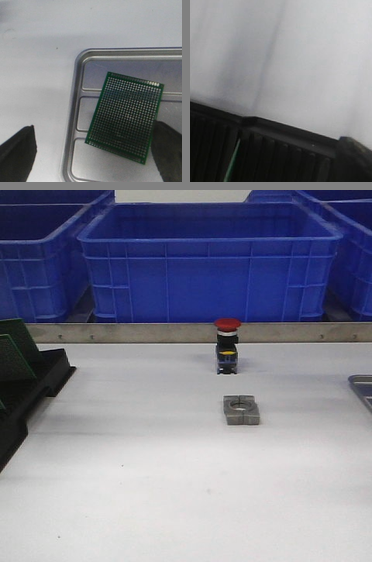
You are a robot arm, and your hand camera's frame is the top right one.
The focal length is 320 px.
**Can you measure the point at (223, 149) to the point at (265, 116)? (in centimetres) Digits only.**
4.7

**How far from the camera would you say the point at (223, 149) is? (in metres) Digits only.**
0.231

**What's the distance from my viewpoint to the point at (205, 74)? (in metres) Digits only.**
0.278

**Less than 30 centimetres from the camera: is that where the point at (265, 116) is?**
yes

